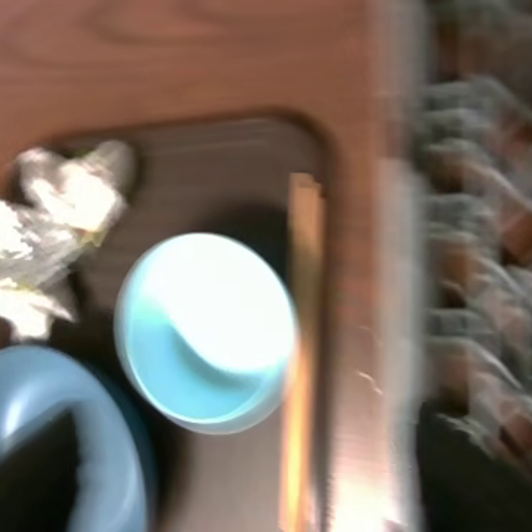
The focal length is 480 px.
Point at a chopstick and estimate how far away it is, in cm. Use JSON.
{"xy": [308, 216], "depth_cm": 32.3}
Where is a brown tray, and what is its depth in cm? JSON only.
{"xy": [216, 164], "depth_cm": 36.1}
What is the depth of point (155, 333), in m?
0.34
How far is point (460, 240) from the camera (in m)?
0.28
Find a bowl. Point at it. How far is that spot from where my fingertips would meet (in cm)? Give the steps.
Where the fingertips would meet: pixel (235, 440), depth ≈ 9.5 cm
Bowl: pixel (206, 316), depth ≈ 34.3 cm
Ahead = object depth - fingertip depth = 34.3 - 9.5 = 24.8 cm
Right of the fingertips ≈ -2.2 cm
Down from the fingertips ≈ 0.3 cm
Straight-line distance = sqrt(ahead^2 + right^2 + down^2) = sqrt(24.8^2 + (-2.2)^2 + 0.3^2) = 24.9 cm
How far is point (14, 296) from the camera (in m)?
0.36
